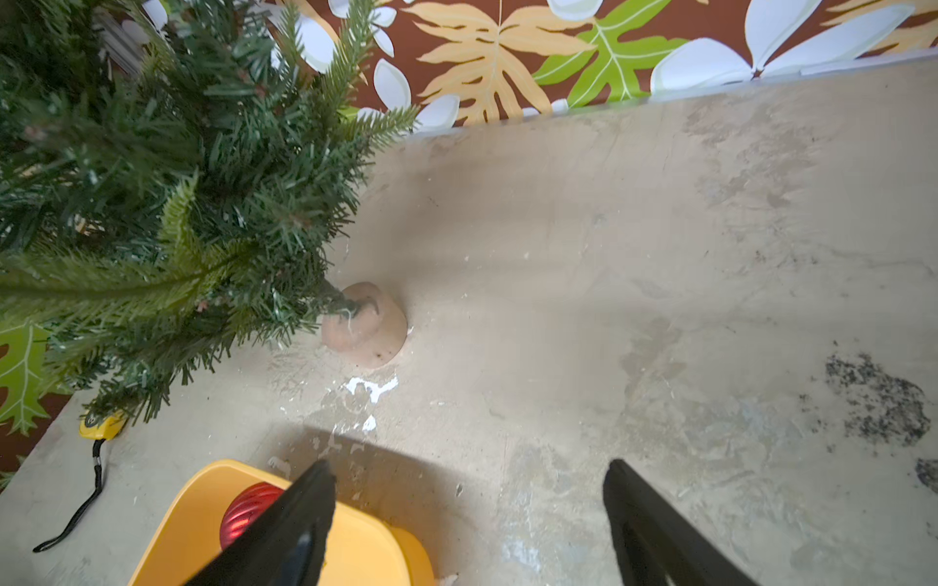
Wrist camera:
Up or down relative to the camera picture to get the arm pointing at the yellow tray at 359,560? Answer: down
Up or down relative to the camera picture to get the arm pointing at the faceted red ornament at 259,495? Answer: down
Approach-axis distance from fingertips to the yellow tray at 359,560, please. Answer: 8.7 centimetres
Which way must you shift to be aligned with the faceted red ornament at 259,495: left or right? Answer: left
What's the approach distance from the fingertips to the faceted red ornament at 259,495? Answer: 11.5 centimetres
what's the side-to-side gap from the fingers to the yellow tray at 359,560 Answer: 9.0 centimetres to the left
